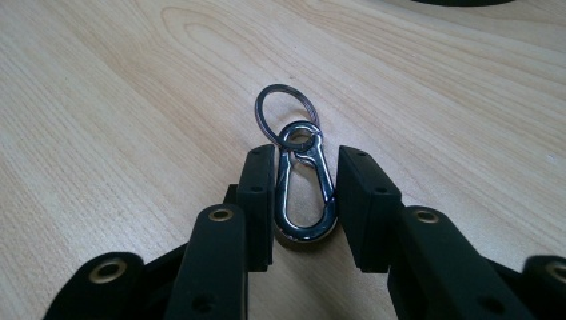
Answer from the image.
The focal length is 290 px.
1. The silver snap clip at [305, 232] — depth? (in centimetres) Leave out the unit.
9.5
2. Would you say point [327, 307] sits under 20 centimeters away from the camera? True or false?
True
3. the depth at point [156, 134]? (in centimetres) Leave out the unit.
12.7
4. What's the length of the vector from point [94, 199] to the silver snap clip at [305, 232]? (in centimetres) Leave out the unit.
8.4
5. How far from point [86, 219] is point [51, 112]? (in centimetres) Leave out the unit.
6.1
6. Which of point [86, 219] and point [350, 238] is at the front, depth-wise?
point [350, 238]
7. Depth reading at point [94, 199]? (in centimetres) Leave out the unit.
11.4
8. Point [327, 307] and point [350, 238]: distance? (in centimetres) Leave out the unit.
2.8
